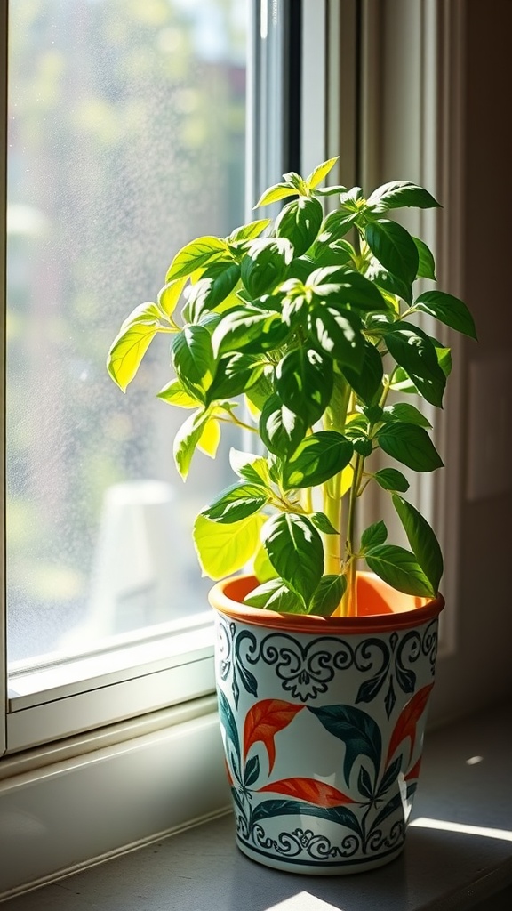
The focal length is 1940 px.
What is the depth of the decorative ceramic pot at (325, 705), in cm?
117.1
